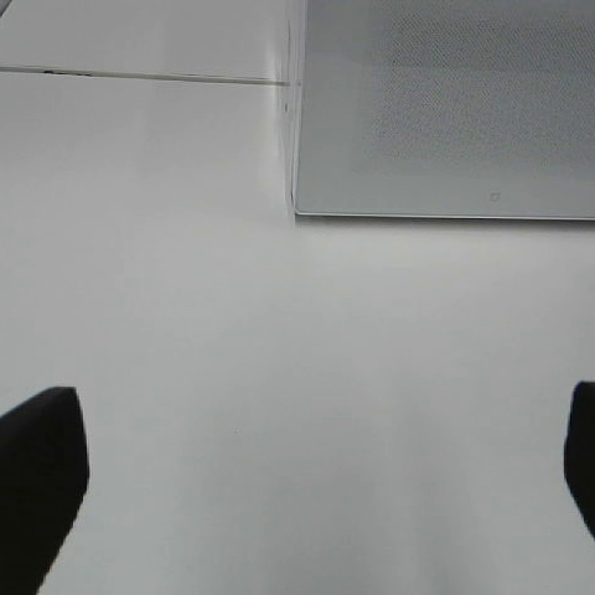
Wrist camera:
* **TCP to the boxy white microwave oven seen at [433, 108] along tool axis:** 0.35 meters
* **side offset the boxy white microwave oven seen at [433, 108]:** right by 0.08 meters
